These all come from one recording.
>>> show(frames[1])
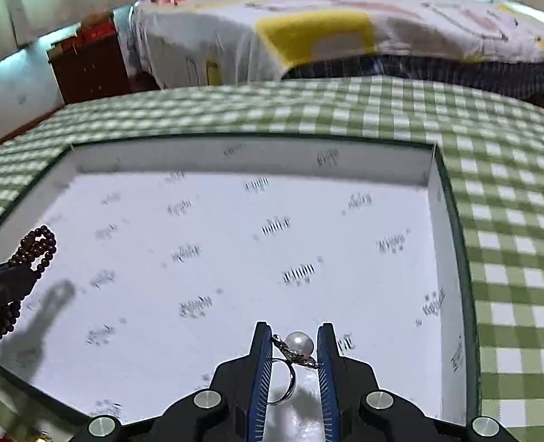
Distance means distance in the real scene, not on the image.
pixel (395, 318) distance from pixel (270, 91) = 14.4 inches
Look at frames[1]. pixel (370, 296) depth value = 6.9 inches
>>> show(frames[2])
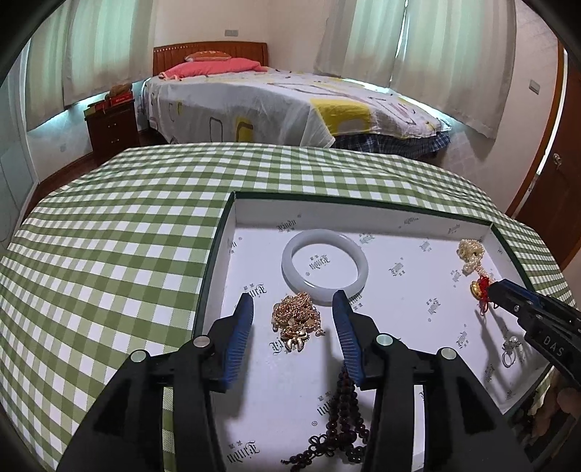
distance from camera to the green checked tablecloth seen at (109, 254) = 6.3 inches
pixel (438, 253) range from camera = 8.2 inches
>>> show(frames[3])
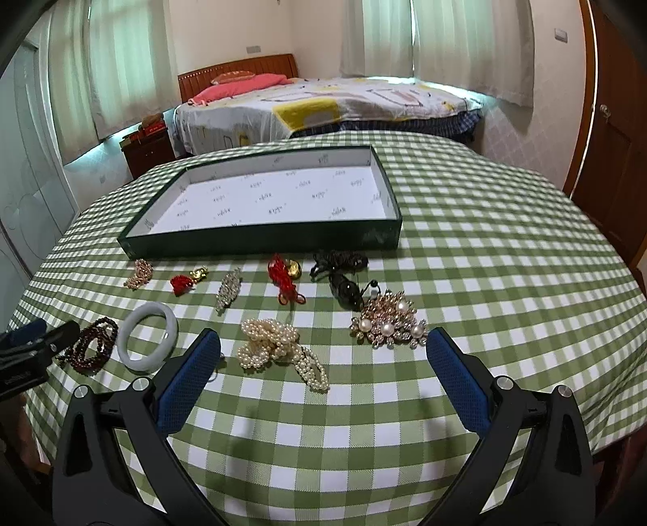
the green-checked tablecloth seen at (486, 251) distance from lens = 8.8 inches
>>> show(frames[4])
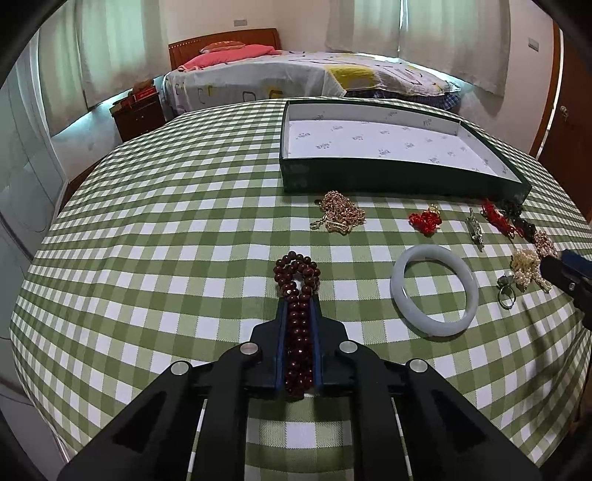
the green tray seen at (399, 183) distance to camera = 7.6 inches
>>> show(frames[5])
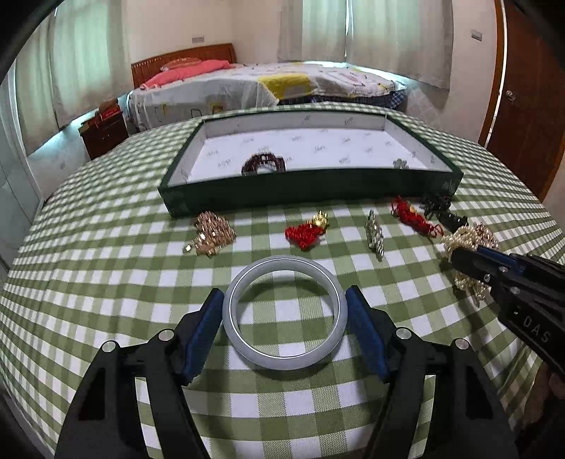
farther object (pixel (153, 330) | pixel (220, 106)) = pixel (220, 106)
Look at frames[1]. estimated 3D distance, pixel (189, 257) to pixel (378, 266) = 4.5 inches
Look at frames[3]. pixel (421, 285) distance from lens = 7.9 inches
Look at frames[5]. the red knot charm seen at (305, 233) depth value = 6.4 inches
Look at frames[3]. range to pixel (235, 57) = 74.1 inches
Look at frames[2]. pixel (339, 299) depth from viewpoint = 4.3 inches
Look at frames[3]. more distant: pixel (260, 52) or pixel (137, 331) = pixel (260, 52)
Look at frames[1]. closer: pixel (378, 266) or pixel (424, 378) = pixel (424, 378)
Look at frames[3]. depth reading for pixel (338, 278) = 7.9 inches
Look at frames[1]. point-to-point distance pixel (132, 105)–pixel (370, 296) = 16.9 inches
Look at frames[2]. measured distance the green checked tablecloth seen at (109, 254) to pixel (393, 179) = 14.4 inches
